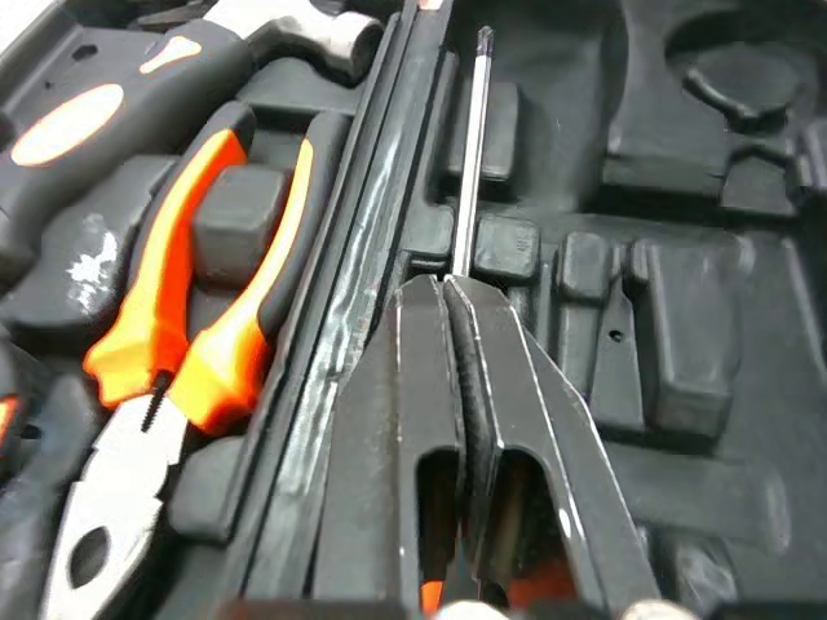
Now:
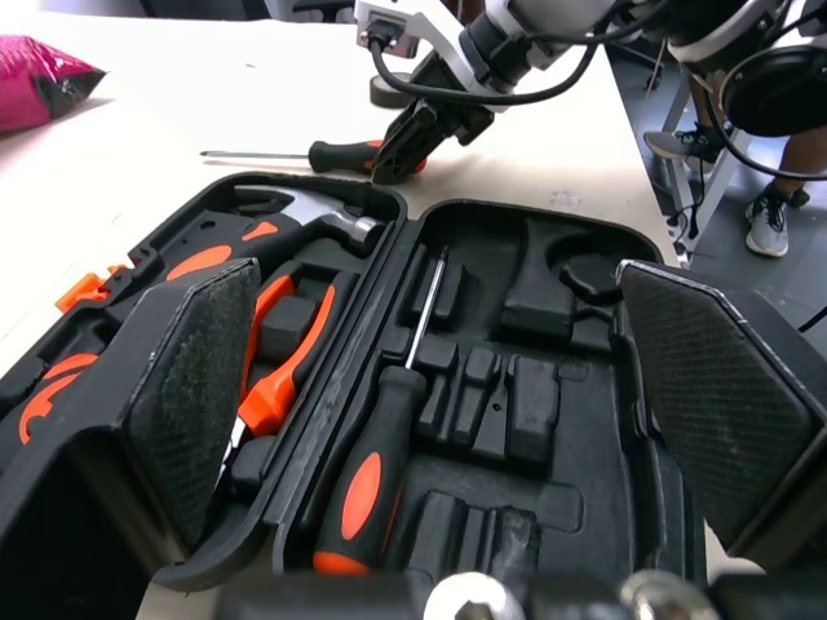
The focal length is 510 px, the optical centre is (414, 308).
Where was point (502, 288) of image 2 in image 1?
[586, 120]
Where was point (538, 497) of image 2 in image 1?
[700, 486]
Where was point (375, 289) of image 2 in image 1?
[383, 141]
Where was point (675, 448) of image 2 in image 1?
on the gripper
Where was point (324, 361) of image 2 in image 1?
[311, 286]
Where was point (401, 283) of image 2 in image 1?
[426, 125]
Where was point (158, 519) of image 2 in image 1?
on the gripper
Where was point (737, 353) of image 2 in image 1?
on the gripper
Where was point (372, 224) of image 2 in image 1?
[362, 24]
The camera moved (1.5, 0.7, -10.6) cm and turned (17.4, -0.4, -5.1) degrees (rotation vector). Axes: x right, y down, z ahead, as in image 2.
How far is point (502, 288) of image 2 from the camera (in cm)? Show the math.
Match in image 1: (586, 120)
Lens distortion: small
Corrected for the turn = (586, 120) rotated by (-17.4, 0.4, 5.1) degrees = (589, 297)
Parallax in x = 589 - 502 = 87 px
Pixels from centre = 589 - 414 = 175 px
Depth = (focal length × move right - pixels from centre × move ahead) / parallax = (510 × 1.5 - 175 × (-10.6)) / 87 = (765 - (-1855)) / 87 = 2620 / 87 = 30.1 cm
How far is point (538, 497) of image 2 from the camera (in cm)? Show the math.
Match in image 1: (700, 486)
Lens distortion: small
Corrected for the turn = (700, 486) rotated by (-17.4, 0.4, 5.1) degrees = (731, 721)
Parallax in y = 721 - 497 = 224 px
Pixels from centre = 721 - 308 = 413 px
Depth = (focal length × move down - pixels from centre × move ahead) / parallax = (510 × 0.7 - 413 × (-10.6)) / 224 = (357 - (-4377.8)) / 224 = 4734.8 / 224 = 21.1 cm
